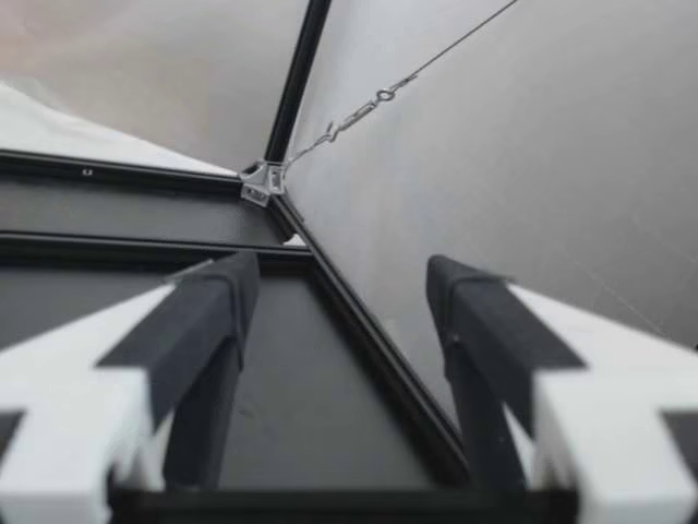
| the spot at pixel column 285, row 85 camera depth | 84 cm. |
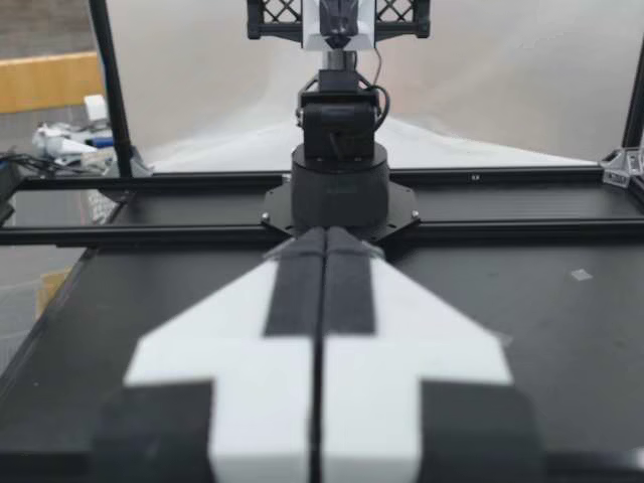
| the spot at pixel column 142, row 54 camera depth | 92 cm. |
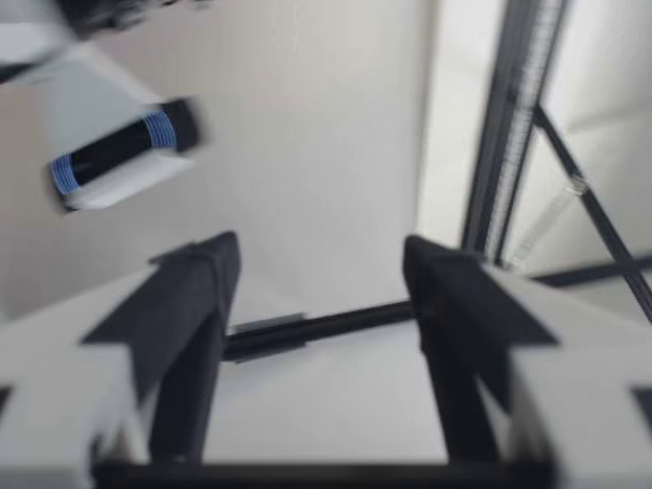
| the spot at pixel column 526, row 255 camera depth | 84 cm. |
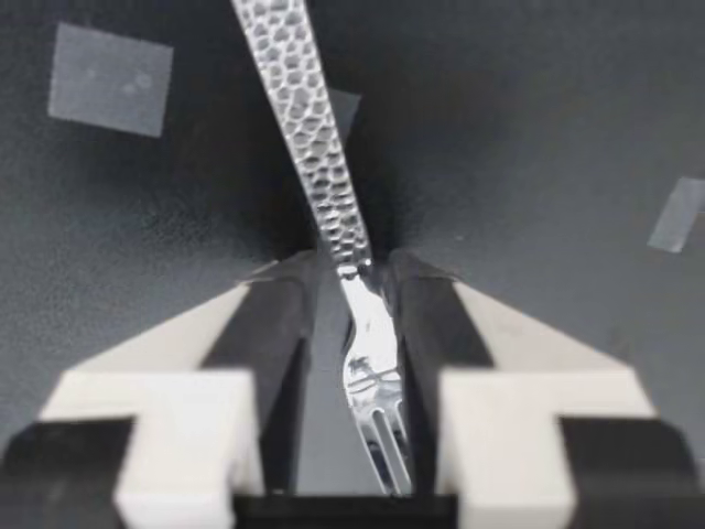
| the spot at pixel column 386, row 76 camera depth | 15 cm. |
